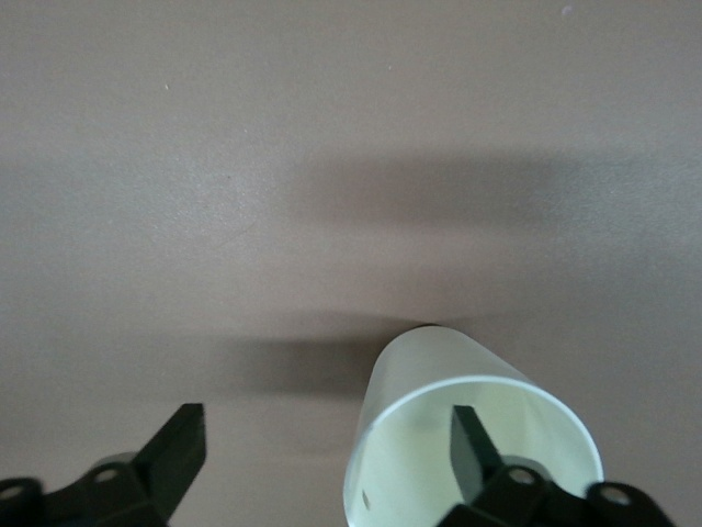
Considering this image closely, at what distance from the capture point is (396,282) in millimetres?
200

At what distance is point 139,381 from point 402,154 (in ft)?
0.553

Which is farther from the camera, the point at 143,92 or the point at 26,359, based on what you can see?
the point at 26,359

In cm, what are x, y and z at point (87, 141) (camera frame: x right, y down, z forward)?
(-12.2, -5.8, 19.2)

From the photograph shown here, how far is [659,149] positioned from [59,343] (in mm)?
297

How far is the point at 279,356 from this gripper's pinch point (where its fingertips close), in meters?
0.054

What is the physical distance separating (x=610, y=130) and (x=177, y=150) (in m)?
0.195

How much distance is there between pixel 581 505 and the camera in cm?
10.1

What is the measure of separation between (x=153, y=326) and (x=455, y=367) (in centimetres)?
14.8

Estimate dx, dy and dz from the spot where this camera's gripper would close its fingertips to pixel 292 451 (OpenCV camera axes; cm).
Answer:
(-2.1, 3.1, 5.1)

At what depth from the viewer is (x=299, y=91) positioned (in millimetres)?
187

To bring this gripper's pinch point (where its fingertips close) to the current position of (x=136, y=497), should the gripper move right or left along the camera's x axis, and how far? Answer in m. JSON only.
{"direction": "left", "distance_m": 0.041}

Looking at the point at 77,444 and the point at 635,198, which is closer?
the point at 635,198

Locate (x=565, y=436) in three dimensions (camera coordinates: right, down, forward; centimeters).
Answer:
(7.2, 5.7, 14.4)

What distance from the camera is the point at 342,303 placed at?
0.664 ft

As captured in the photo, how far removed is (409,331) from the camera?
0.202m

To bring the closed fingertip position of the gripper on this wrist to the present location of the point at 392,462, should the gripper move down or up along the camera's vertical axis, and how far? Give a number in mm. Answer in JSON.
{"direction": "down", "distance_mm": 21}

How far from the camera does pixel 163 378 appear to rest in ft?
0.688

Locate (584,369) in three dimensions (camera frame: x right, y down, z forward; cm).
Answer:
(11.2, 4.9, 20.6)

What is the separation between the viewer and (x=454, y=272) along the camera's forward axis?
19.9cm

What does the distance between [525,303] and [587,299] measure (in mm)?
29

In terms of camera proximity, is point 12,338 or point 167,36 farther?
point 12,338

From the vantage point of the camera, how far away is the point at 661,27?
0.181 m

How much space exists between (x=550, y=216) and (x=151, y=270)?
188mm

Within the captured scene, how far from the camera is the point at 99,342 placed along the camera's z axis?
20.7 centimetres
